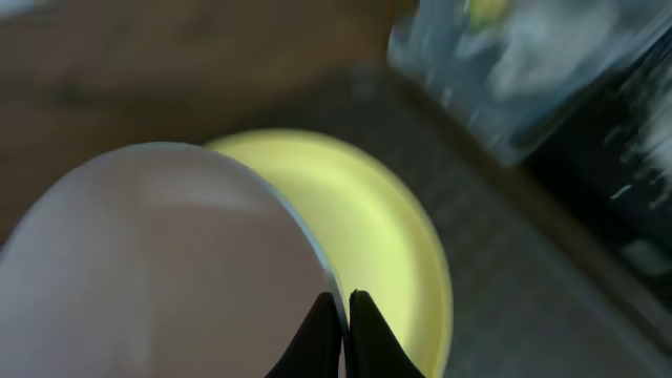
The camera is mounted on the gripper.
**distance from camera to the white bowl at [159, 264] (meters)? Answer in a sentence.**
The distance between the camera and the white bowl at [159, 264] comes out to 0.131 meters.

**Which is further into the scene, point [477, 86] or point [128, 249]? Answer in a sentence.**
Checking point [477, 86] against point [128, 249], the farther from the camera turns out to be point [477, 86].

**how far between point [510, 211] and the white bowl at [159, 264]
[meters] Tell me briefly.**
Straight-line distance, point [510, 211] to the white bowl at [159, 264]: 0.210 meters.

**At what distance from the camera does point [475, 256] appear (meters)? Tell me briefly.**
The distance from the camera to point [475, 256] is 0.215 meters.

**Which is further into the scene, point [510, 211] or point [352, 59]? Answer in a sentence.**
Of point [510, 211] and point [352, 59], the more remote from the camera is point [352, 59].

